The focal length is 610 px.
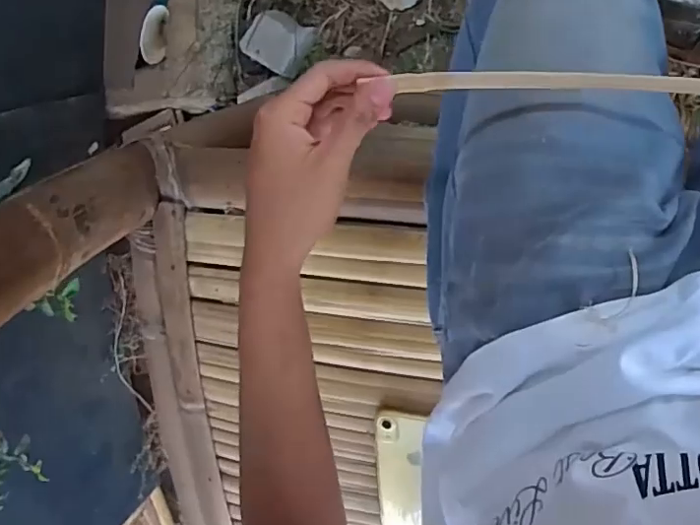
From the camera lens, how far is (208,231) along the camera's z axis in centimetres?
56.1

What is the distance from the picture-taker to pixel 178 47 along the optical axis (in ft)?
3.823

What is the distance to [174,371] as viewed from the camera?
61.4cm

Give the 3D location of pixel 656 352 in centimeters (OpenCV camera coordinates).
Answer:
(15.3, 4.7, 27.6)

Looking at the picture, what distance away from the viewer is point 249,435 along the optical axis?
1.223 ft

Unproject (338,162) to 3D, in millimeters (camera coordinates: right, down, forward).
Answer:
(-8, -55, 337)

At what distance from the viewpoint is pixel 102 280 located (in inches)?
51.84

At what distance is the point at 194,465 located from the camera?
2.129ft

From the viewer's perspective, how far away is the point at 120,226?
0.487 metres

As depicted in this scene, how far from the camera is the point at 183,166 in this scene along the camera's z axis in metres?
0.544

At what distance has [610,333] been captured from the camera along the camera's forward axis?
302mm
